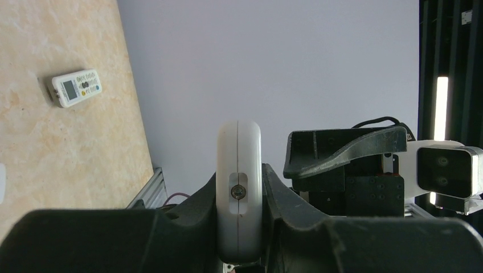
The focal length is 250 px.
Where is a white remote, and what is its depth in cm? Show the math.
Pixel: (74, 86)
Edge pixels: (70, 73), (79, 101)
Size in the image = √((79 − 70)² + (101 − 73)²) = 29 px
Actual size ≈ 4.8 cm
Depth = focal length × actual size / size in the image = 250 × 4.8 / 29 = 41.4 cm
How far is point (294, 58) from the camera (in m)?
0.806
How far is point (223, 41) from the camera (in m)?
0.785
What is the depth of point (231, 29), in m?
0.779
